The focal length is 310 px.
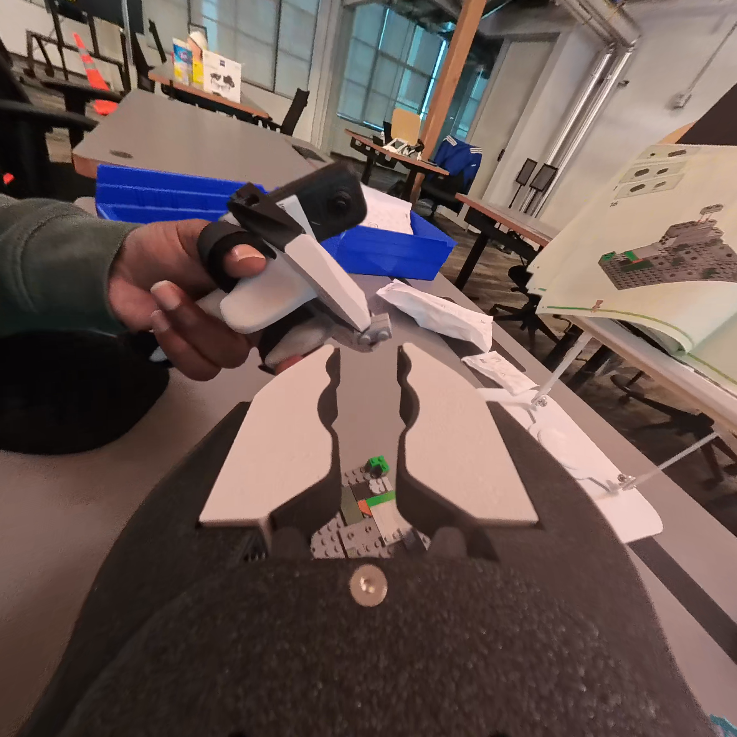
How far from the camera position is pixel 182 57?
2.10m

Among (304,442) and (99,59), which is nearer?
(304,442)

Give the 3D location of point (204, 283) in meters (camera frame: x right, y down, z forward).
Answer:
(-0.098, -0.051, 0.185)

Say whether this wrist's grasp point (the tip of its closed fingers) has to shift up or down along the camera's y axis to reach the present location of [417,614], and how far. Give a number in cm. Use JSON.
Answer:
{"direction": "down", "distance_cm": 4.5}

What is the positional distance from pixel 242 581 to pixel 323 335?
13.4 cm

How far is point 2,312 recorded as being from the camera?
207mm

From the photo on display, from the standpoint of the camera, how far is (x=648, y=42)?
353.8 centimetres

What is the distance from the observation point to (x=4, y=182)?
0.90 m

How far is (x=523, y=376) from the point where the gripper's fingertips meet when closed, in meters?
0.46

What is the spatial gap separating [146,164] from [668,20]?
574.6cm

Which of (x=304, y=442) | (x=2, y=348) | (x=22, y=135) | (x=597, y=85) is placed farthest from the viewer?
(x=597, y=85)

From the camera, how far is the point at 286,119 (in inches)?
117.17

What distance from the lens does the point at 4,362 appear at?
0.829 feet

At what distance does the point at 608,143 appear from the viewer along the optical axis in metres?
3.89

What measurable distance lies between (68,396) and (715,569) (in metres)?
0.66

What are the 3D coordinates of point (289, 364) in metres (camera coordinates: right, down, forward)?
(-0.043, -0.002, 0.169)

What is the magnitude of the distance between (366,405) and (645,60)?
5778mm

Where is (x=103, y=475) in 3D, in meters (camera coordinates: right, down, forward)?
(-0.198, 0.080, 0.231)

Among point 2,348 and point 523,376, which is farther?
point 523,376

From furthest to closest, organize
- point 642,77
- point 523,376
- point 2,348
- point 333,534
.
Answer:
point 642,77
point 523,376
point 2,348
point 333,534

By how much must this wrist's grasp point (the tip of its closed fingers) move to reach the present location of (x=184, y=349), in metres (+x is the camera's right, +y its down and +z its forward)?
(-0.105, -0.002, 0.031)

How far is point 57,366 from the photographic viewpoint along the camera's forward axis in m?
0.26

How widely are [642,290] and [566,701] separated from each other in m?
0.34

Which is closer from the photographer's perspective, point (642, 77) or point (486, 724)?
point (486, 724)

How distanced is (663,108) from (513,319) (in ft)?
11.60

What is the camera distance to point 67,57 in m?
4.07

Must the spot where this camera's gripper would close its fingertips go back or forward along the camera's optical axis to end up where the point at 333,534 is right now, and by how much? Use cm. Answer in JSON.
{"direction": "forward", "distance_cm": 9.8}
